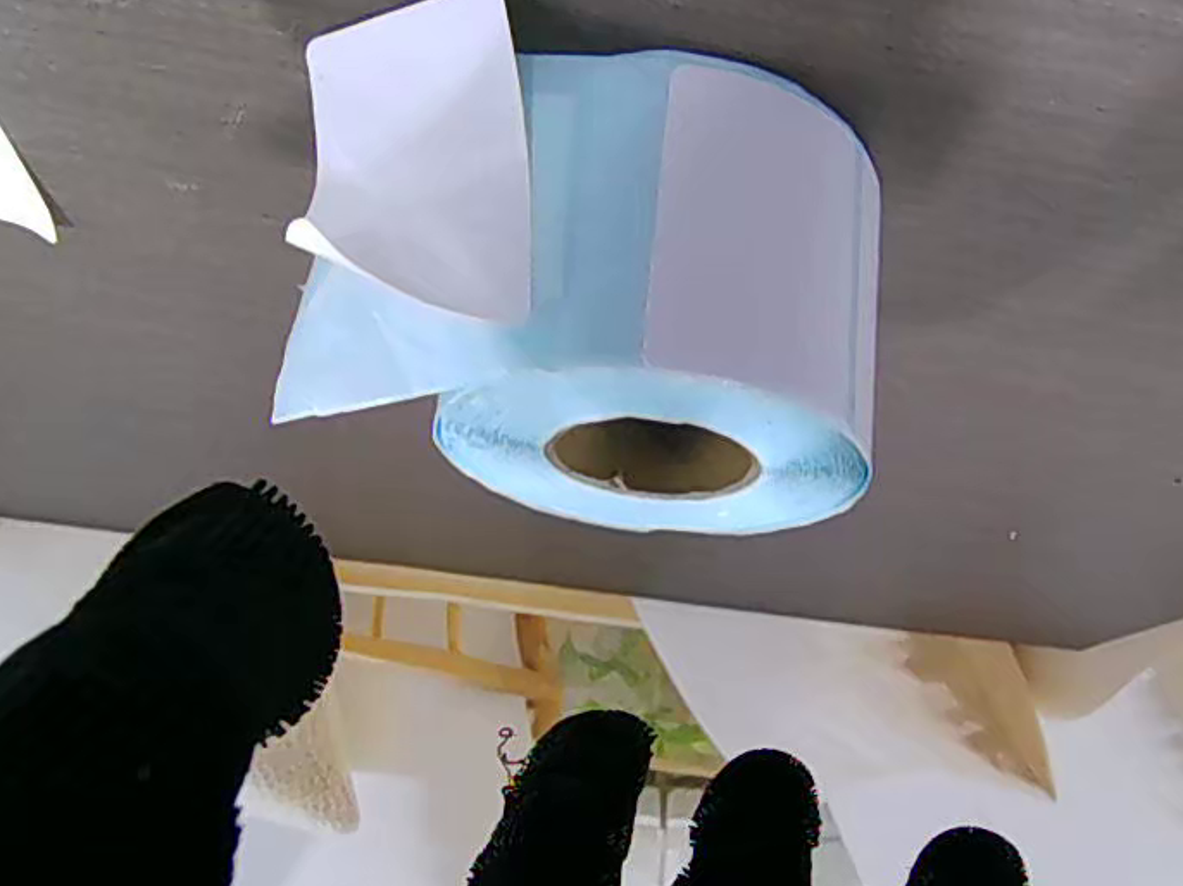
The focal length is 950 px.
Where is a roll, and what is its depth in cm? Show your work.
Location: (656, 397)
Edges: (293, 227), (874, 291)
Apparent size = √((874 - 293)² + (291 - 227)²) = 585 px
Actual size ≈ 10.1 cm
Depth = focal length · actual size / apparent size = 950 · 10.1 / 585 = 16.4 cm
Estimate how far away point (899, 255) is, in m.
0.219
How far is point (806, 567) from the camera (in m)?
0.455
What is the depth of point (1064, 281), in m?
0.223
